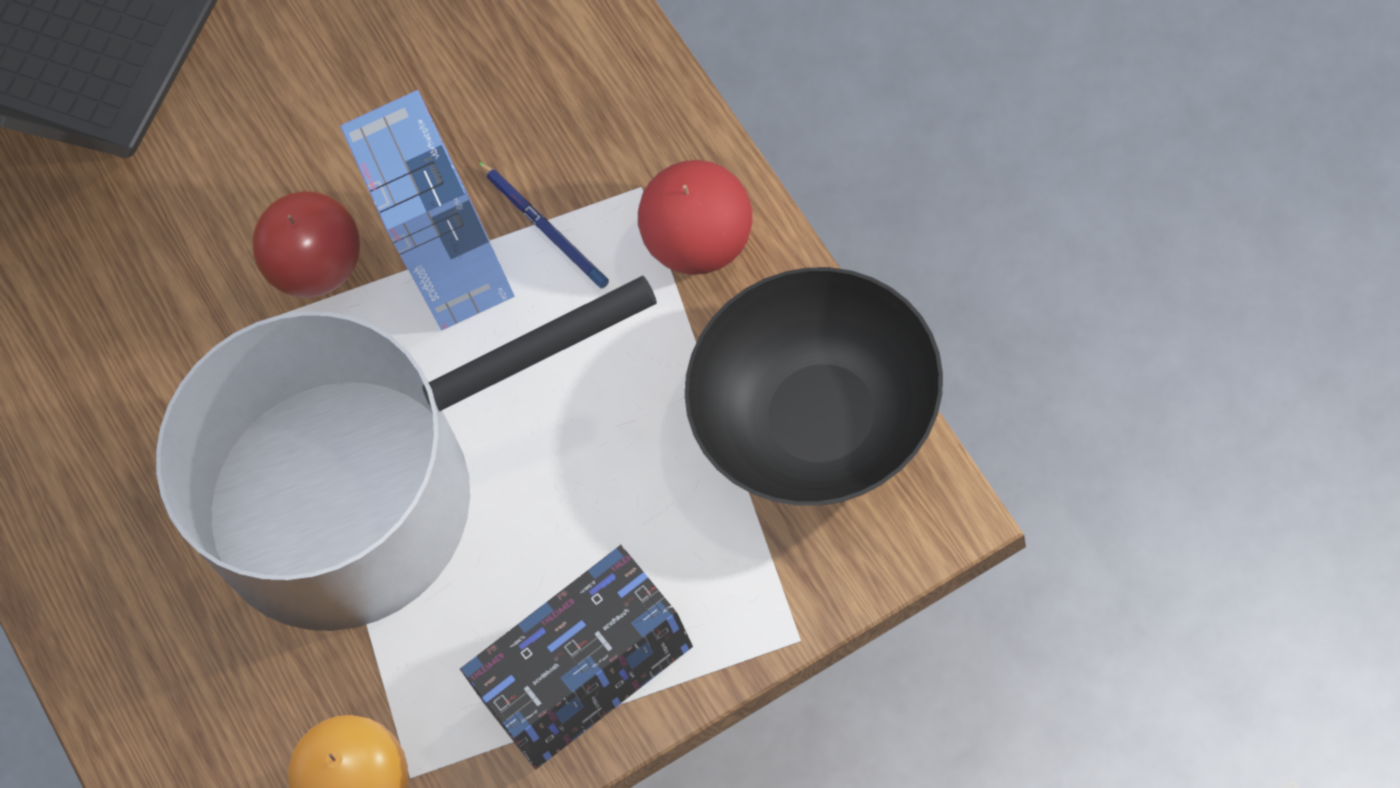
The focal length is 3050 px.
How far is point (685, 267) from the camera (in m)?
2.193
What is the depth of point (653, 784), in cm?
292.8
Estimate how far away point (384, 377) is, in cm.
221.3
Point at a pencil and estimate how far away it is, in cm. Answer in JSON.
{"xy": [545, 227], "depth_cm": 225.9}
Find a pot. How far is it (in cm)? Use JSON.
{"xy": [335, 458], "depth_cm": 221.5}
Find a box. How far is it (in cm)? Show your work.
Location: (427, 210)
Opposite edges: (387, 229), (466, 193)
Size in the image = sqrt((466 - 387)^2 + (229 - 193)^2) = 87 px
True size ≈ 6.0 cm
Depth = focal length * true size / size in the image = 3050 * 6.0 / 87 = 210.3 cm
